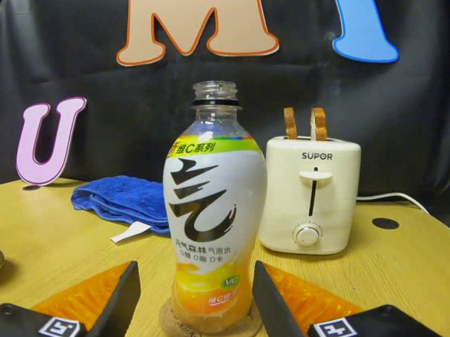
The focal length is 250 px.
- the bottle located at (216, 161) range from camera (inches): 4.8
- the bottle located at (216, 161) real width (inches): 2.1
